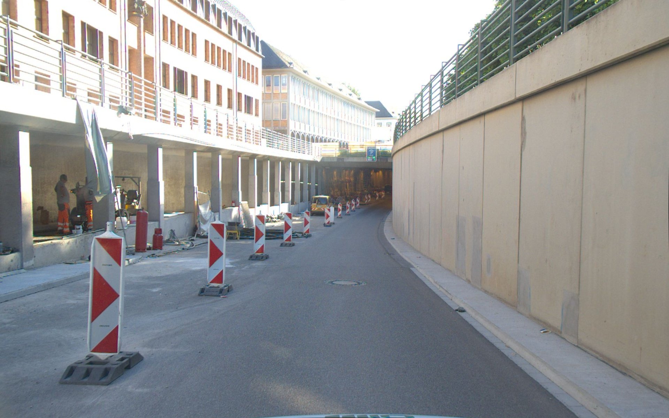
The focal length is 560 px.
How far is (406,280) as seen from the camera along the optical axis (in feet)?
38.4

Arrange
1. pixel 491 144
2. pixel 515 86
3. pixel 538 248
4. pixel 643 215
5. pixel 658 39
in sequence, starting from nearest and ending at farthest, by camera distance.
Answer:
1. pixel 658 39
2. pixel 643 215
3. pixel 538 248
4. pixel 515 86
5. pixel 491 144

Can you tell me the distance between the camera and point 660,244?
4.53 meters

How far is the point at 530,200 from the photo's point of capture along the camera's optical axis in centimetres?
758

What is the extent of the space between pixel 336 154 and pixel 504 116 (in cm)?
5416

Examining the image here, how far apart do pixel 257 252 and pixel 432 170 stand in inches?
210

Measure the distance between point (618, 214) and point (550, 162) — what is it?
71.0 inches

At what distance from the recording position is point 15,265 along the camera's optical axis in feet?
36.3

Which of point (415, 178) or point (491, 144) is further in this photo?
point (415, 178)

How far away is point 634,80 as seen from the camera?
4.96 meters

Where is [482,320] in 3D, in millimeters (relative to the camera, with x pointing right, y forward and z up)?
(1950, 7681, -1497)

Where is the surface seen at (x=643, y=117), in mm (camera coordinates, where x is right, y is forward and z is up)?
(2589, 4802, 712)

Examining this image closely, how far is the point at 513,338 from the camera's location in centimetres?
643

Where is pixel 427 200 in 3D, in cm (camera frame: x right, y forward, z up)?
(257, 1658, 14)

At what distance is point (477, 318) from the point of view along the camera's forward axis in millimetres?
7824

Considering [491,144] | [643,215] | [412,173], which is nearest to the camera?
[643,215]

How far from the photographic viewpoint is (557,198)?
6670mm

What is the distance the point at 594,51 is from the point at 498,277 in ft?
14.2

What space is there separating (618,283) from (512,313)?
2605mm

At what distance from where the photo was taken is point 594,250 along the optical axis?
224 inches

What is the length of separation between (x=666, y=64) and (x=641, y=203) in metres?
1.12

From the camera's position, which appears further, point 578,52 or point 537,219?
point 537,219

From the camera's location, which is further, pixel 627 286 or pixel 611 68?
pixel 611 68
